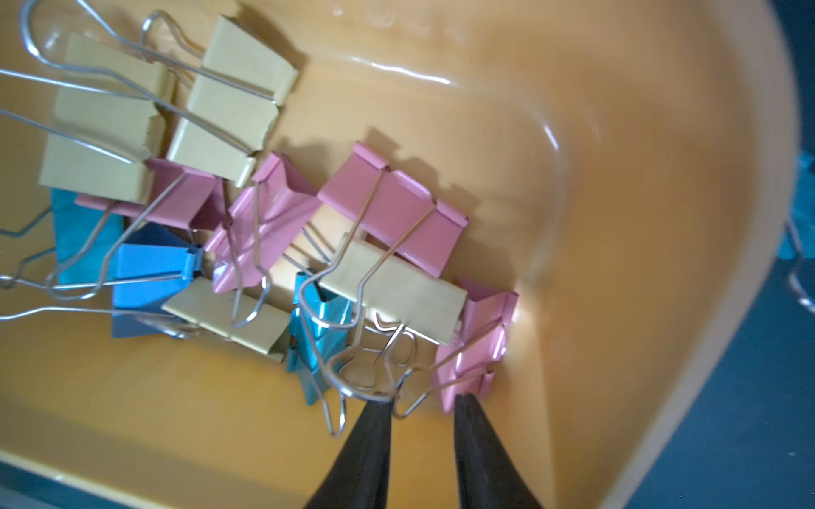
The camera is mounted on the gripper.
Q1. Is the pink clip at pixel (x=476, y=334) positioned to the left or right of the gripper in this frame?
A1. right

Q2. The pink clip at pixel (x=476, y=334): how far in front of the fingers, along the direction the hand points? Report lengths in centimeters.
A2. 2.8

